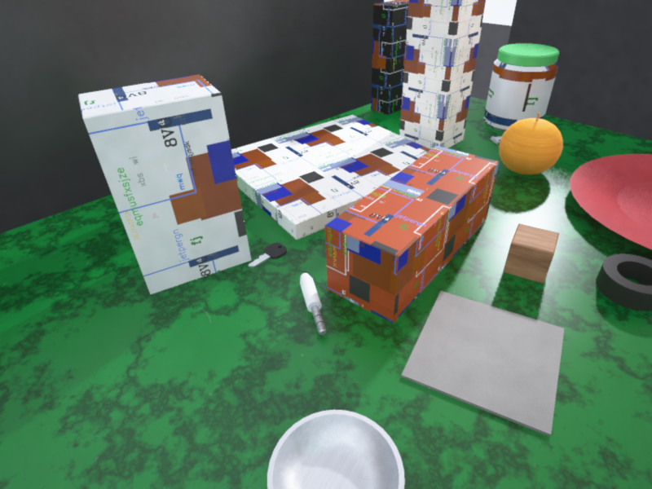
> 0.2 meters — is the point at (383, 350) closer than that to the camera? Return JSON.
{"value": false}
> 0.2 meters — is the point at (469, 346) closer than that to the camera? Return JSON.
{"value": false}
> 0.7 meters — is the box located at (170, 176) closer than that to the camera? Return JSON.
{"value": true}
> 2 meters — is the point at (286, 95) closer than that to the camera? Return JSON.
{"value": true}
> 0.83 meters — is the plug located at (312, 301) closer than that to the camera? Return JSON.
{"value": true}
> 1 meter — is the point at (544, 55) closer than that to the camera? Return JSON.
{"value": true}
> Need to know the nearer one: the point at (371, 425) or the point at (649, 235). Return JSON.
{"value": "point at (371, 425)"}
